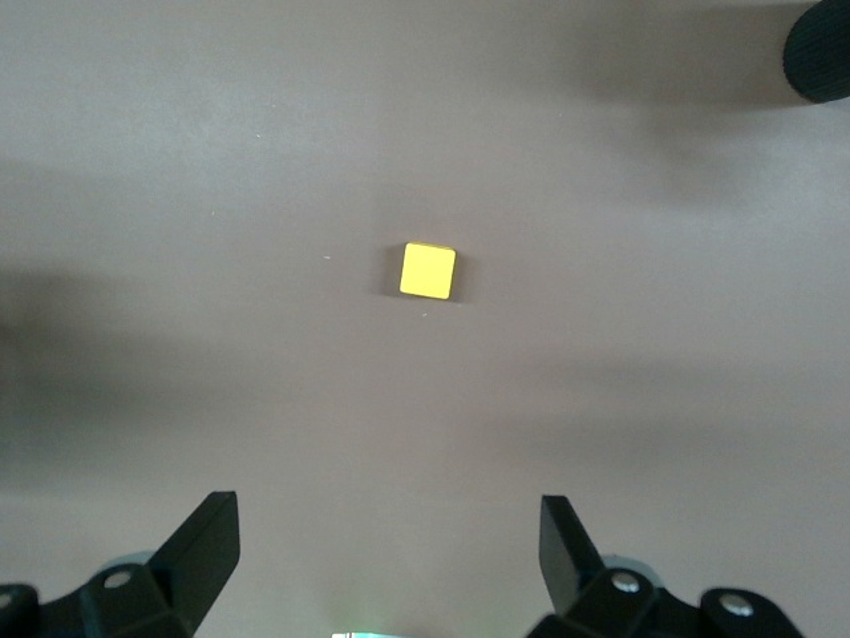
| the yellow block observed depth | 0.51 metres |
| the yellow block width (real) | 0.05 metres |
